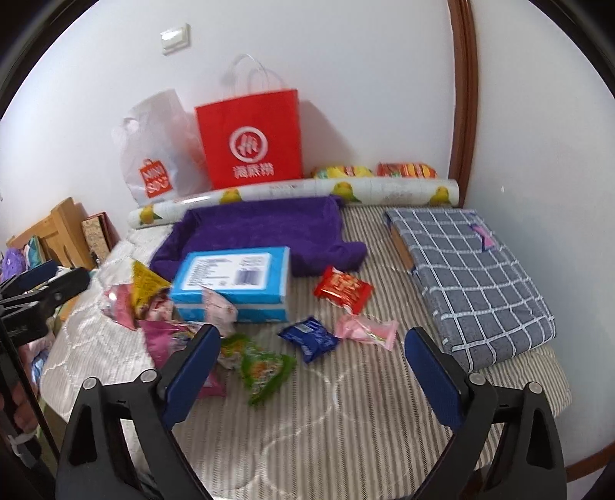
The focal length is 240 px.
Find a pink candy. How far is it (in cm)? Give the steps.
Pixel: (359, 329)
Endpoints: (362, 343), (368, 318)
Apparent span = √((368 − 362)² + (343 − 318)²) = 26 px
Actual span ≈ 3.0 cm
Distance = focal length × actual span / apparent span = 240 × 3.0 / 26 = 27.7 cm
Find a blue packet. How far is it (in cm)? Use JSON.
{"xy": [308, 334], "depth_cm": 26.0}
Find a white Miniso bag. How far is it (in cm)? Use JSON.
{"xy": [157, 141], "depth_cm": 40.8}
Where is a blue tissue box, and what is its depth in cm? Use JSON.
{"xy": [250, 276], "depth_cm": 27.7}
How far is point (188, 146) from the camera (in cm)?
47.4
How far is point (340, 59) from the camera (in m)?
0.439
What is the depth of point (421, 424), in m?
0.179
